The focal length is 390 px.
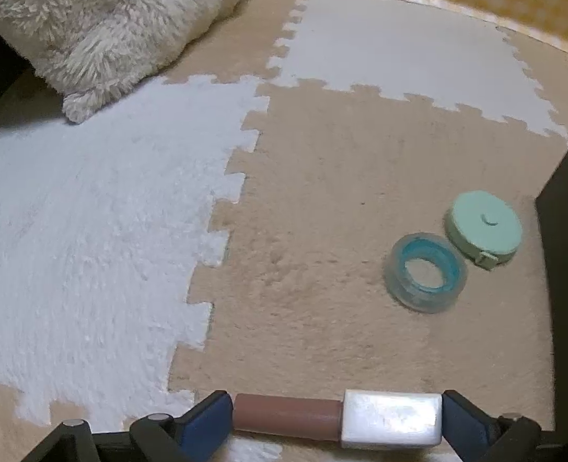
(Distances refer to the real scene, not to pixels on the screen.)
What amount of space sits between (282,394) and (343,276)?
7.1cm

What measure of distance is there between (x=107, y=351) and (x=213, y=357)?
0.190ft

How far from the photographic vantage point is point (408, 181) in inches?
9.85

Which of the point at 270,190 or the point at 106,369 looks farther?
the point at 270,190

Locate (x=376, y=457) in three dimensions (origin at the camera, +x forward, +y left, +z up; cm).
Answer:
(14.8, -3.9, -9.9)

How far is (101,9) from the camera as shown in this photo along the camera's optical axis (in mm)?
265

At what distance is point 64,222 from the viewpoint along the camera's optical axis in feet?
0.763

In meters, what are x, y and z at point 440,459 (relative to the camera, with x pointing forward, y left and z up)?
(0.145, -0.070, -0.103)

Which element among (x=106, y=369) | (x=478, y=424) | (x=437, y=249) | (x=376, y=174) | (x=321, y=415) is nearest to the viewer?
(x=478, y=424)

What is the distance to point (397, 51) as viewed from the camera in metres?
0.374

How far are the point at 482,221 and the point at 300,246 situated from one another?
11.1cm

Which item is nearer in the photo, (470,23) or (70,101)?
(70,101)

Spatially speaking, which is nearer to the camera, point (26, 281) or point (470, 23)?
point (26, 281)

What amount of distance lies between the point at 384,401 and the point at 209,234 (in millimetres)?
136

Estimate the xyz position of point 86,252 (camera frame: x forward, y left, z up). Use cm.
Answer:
(21.8, 12.1, -0.8)

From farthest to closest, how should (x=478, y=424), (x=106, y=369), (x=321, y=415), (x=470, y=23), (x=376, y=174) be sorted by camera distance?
(x=470, y=23) > (x=376, y=174) > (x=106, y=369) > (x=321, y=415) > (x=478, y=424)

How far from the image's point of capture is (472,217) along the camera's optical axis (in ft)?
0.709

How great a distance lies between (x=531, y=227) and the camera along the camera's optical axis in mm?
229

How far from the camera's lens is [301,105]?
0.988 feet

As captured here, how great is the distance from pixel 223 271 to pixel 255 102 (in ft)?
0.518

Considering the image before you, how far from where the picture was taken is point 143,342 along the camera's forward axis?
0.602 feet

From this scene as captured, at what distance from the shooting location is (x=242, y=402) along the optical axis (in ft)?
0.469

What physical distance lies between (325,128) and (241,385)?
0.630 ft
